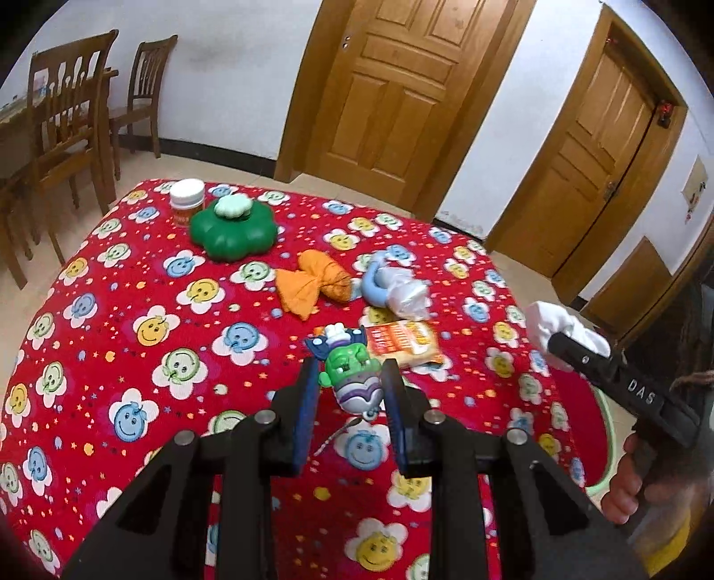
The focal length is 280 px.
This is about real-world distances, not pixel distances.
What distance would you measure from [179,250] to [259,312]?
11.5cm

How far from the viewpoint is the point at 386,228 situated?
36.2cm

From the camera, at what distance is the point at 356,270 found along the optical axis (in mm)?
282

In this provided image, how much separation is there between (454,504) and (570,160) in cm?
202.9

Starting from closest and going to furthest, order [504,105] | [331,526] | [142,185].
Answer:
[331,526], [142,185], [504,105]

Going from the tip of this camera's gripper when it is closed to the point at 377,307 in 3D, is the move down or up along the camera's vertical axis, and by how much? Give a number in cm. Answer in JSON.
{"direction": "up", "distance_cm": 2.3}

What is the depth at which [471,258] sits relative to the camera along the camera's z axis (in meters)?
0.388

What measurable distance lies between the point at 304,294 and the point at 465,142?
4.512 feet

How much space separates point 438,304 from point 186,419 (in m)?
0.257

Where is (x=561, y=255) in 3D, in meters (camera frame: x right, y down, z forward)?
(1.635, -0.308, 1.696)

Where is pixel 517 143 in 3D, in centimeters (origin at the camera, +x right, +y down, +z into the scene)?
(86.0, -79.3, 109.2)

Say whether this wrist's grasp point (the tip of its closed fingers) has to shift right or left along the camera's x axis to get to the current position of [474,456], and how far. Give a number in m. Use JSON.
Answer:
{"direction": "right", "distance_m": 0.032}

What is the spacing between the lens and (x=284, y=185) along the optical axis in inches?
60.01

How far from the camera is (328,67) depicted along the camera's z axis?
3.789ft

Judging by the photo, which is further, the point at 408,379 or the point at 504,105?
the point at 504,105

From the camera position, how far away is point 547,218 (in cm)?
153.4

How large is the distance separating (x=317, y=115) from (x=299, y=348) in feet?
5.439

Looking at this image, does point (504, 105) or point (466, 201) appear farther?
point (466, 201)

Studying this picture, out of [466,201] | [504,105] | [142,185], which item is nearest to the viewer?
[142,185]

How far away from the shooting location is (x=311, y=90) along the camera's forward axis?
3.866 feet

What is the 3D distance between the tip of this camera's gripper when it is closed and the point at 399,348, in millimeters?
83

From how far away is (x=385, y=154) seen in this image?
1505 mm

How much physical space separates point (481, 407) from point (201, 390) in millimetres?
224

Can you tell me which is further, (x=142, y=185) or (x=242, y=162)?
(x=242, y=162)

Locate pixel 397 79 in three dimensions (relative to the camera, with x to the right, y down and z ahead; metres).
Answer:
(0.245, -1.205, 1.175)

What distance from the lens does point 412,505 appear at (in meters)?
0.139

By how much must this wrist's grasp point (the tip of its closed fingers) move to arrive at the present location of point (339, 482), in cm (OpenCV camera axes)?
(-0.9, 8.2, 1.1)
